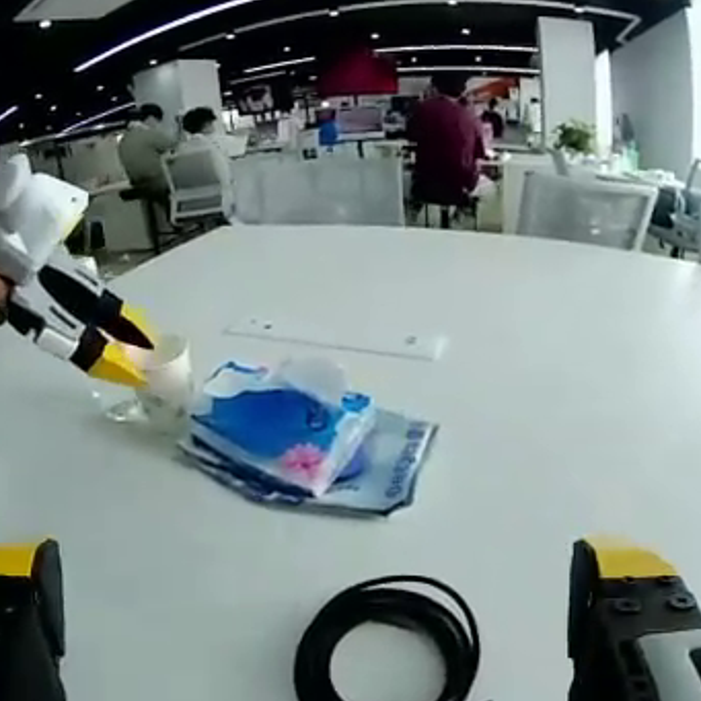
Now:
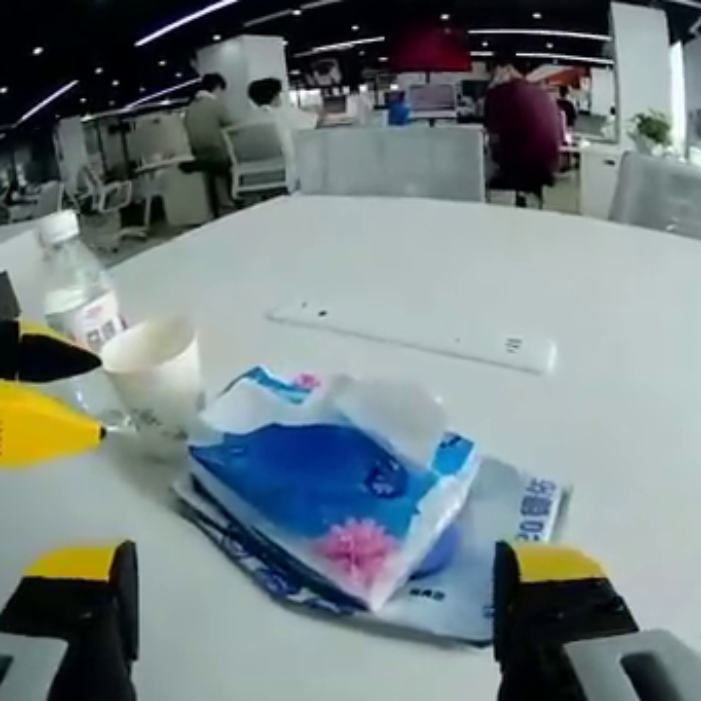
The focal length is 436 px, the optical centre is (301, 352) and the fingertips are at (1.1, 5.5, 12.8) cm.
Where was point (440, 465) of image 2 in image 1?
[346, 405]
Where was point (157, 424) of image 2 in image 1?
[164, 405]
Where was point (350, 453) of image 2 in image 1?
[295, 405]
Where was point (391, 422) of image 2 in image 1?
[316, 384]
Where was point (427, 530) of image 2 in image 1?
[342, 445]
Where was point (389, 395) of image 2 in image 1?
[313, 367]
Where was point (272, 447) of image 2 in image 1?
[246, 405]
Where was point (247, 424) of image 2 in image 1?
[230, 392]
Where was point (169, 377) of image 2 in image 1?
[172, 372]
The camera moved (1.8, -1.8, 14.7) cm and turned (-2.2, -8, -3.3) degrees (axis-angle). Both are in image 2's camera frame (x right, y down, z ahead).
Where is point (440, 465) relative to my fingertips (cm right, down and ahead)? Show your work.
Match in image 1: (346, 405)
Lens distortion: too large to triangulate
Depth: about 18.9 cm
Right of the camera: about 6.4 cm
Down from the camera: about 5.2 cm
From the fingertips = (right, down, depth) - fingertips = (6.4, 5.2, 18.9) - (1.1, 5.5, 12.8) = (5.3, -0.3, 6.1) cm
If I closed now, would that point be between the fingertips? no
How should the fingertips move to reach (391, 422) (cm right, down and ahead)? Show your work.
Match in image 1: (316, 384)
Lens distortion: small
Without the rotation = (316, 384) rotated by (2.2, 8, 3.3) degrees = (376, 370)
Parallax in y = 370 - 422 = -52 px
Pixels from centre = 370 - 352 = 18 px
Depth = (focal length * move down - pixels from centre * move ahead) / parallax = (436 * (-1.8) - 18 * 14.7) / (-52) = (-784.8 - 264.6) / (-52) = -1049.4 / (-52) = 20.2 cm
Right of the camera = (x - centre x) * depth / focal length = (391 - 301) * 20.2 / 436 = 4.2 cm
Down from the camera = (y - centre y) * depth / focal length = (422 - 352) * 20.2 / 436 = 3.2 cm
From the fingertips = (right, down, depth) - fingertips = (4.2, 3.2, 20.2) - (1.1, 5.5, 12.8) = (3.1, -2.3, 7.4) cm
If I closed now, would that point be between the fingertips? no
